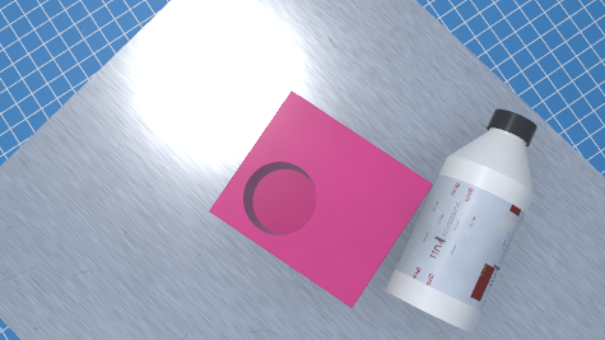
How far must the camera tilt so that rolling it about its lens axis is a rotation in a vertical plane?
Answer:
About 85°
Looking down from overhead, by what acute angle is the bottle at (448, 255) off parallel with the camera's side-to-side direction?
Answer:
About 64°
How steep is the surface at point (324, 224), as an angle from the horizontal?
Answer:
About 0°
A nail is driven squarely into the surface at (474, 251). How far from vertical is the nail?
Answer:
About 10°
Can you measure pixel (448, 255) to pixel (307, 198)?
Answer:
About 0.109m
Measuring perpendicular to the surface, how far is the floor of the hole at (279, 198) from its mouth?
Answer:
About 0.056m
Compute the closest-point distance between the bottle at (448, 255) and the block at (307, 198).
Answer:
About 0.005m
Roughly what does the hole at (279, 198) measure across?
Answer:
About 0.045m
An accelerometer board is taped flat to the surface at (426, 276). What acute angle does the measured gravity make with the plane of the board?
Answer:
About 61°
